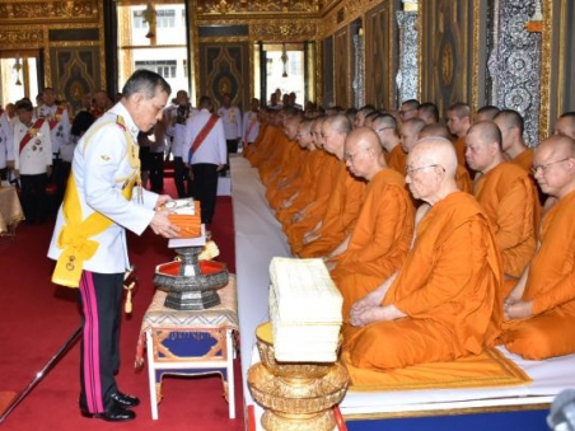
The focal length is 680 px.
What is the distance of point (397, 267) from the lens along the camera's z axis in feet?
14.0

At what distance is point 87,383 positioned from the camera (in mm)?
3579

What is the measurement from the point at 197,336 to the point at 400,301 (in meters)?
1.12

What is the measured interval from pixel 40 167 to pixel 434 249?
738 centimetres

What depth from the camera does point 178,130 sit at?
12.4m

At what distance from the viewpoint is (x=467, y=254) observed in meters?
3.00

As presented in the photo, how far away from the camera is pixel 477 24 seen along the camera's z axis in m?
7.09

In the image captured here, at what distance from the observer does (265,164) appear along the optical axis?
37.1 ft

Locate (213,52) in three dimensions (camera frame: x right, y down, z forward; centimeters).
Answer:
(-188, -411, 1708)

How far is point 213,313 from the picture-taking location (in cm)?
354

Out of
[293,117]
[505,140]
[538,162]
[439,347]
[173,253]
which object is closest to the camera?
[439,347]

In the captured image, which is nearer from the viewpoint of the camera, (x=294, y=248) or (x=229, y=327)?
(x=229, y=327)

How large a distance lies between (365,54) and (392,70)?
1.91m

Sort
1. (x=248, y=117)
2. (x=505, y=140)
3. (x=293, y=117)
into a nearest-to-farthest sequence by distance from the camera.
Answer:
(x=505, y=140) < (x=293, y=117) < (x=248, y=117)

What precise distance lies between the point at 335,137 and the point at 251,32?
12310 mm

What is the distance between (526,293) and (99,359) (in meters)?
2.26

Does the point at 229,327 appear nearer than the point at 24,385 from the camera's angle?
Yes

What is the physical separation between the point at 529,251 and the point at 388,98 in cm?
666

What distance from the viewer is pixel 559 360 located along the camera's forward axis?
10.6 ft

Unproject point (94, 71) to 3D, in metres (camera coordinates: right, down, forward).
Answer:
(-4.84, -3.61, 16.90)

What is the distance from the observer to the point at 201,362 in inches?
141

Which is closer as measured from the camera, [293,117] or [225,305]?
[225,305]

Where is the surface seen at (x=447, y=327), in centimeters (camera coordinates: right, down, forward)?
(72, 50, 310)
